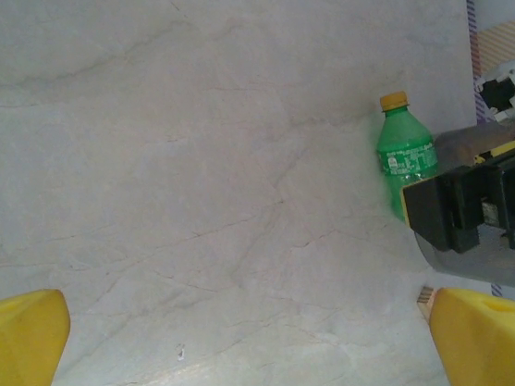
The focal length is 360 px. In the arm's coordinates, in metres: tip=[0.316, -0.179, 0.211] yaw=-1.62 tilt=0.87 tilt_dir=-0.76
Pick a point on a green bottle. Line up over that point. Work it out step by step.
Green bottle: pixel (406, 152)
Spot straight below the gripper: (73, 262)
Error right in the picture ≈ 0.335 m
Error up in the picture ≈ 0.108 m
Picture right, in the arm's axes = (cos(yaw), sin(yaw)) = (cos(-1.62), sin(-1.62)) = (-0.049, -0.999)
Picture up, in the arm's axes = (-sin(yaw), cos(yaw)) = (0.999, -0.049)
Move = error right × picture right + error up × picture up = 0.335 × (-0.049, -0.999) + 0.108 × (0.999, -0.049) = (0.091, -0.340) m
New position = tip + move = (0.316, -0.179) + (0.091, -0.340) = (0.407, -0.519) m
Distance to move = √(0.091² + (-0.340)²) = 0.352 m
Lined up to begin with (within 0.02 m)? 0.352 ≥ 0.02, so no
